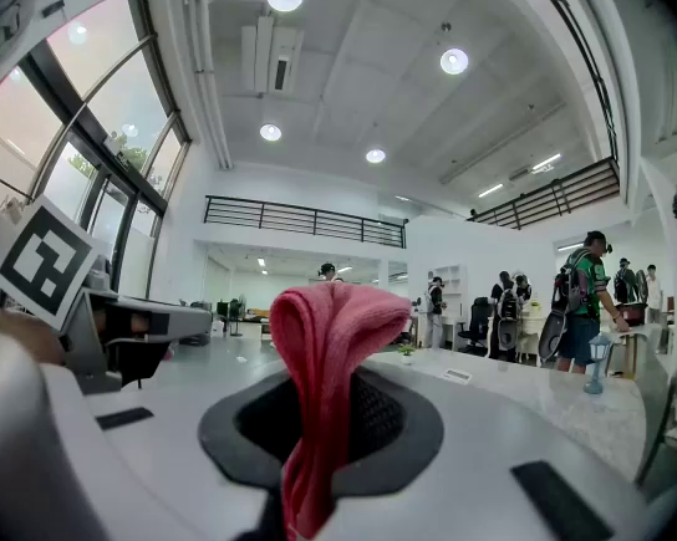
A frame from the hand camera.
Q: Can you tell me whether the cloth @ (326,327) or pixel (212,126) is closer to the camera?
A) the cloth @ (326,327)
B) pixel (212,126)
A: A
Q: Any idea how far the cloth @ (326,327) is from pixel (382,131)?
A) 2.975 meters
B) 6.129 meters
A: B
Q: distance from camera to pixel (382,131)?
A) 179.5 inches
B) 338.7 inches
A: A
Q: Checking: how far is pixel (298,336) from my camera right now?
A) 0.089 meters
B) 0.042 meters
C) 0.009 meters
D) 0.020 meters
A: A
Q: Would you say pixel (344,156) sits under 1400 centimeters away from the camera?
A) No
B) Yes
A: B
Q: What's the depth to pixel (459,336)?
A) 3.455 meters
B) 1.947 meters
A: A
